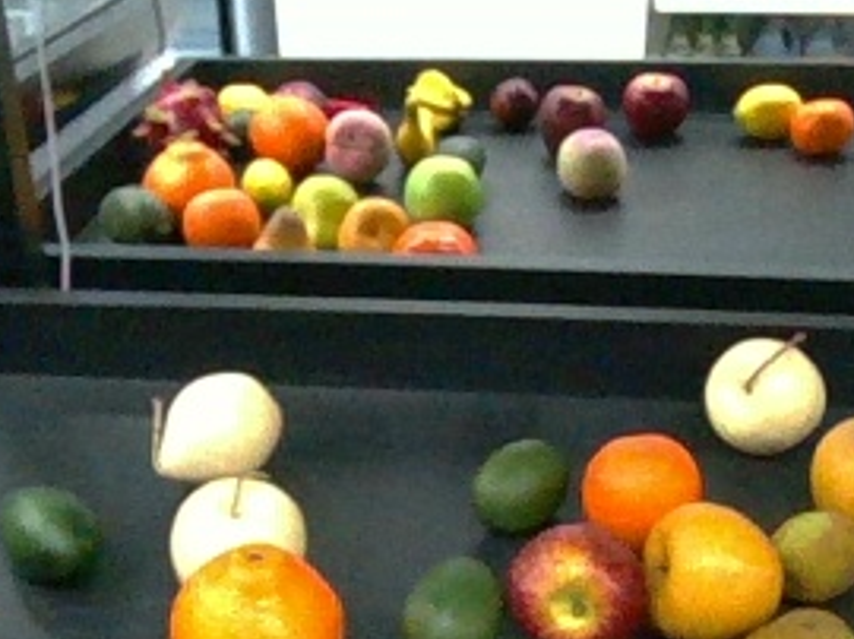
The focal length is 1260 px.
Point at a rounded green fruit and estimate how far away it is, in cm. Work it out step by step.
Location: (55, 536)
Edges: (1, 536), (102, 536)
Span in the image = 102 - 1 = 101 px
Actual span ≈ 6.4 cm
Distance from the camera = focal length * actual span / span in the image = 1260 * 6.4 / 101 = 79.8 cm
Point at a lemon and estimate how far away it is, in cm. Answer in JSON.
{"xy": [763, 109], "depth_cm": 170.7}
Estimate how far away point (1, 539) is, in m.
0.825
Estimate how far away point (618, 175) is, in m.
1.504
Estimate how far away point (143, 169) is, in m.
1.579
